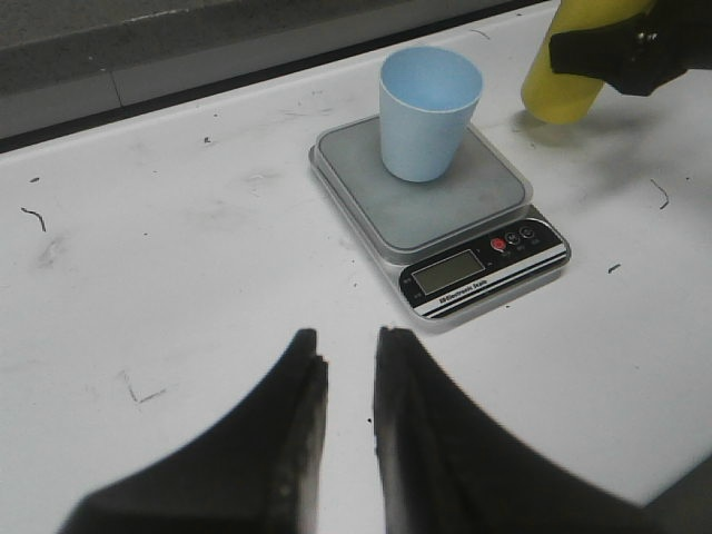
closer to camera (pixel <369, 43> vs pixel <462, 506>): Pixel <462, 506>
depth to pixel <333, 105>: 55.5 cm
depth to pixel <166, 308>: 40.1 cm
